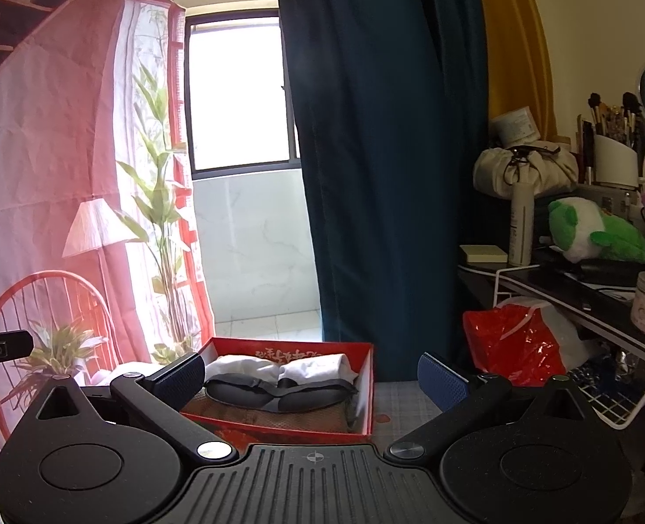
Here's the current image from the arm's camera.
Tell me how far into the scene point <462, 414> sits, measured from the camera. (Unit: inches) Leave out the unit.
2.7
Tell me how far into the scene point <124, 242> sits, measured from the camera. (Unit: inches) Leave out the unit.
30.6
Tell me how far into the scene point <231, 32> sits, measured from the camera. (Unit: inches) Leave out the unit.
75.4
Tell me how far into the scene point <257, 108> sits, measured from the camera. (Unit: inches) Leave out the unit.
81.9
Tell me how far into the scene point <336, 496> sits, measured from the camera. (Unit: inches) Leave out the unit.
1.7
Tell me how far into the scene point <475, 56> sits, measured from the camera. (Unit: inches) Leave out the unit.
23.9
How far back from the lens is point <259, 248>? (Unit: inches) Leave out the unit.
85.6
How much is the distance from point <259, 248> to point <336, 496>? (Unit: inches) Leave out the unit.
85.7
